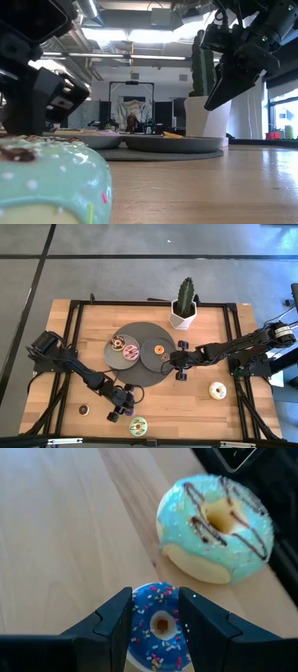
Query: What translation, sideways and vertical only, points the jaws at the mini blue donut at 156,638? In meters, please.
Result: 0.001m to the left, then 0.017m down.
